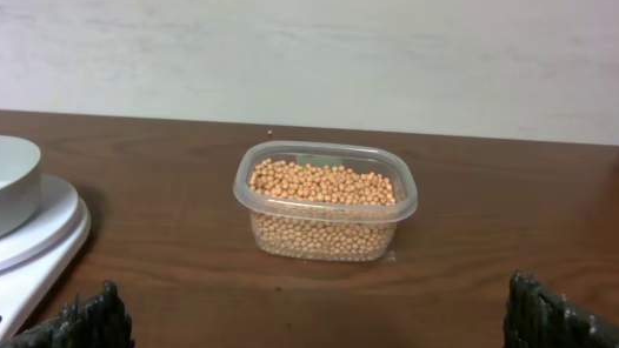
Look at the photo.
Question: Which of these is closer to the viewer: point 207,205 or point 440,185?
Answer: Point 207,205

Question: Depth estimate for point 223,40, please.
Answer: About 556 millimetres

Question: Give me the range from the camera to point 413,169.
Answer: About 525 millimetres

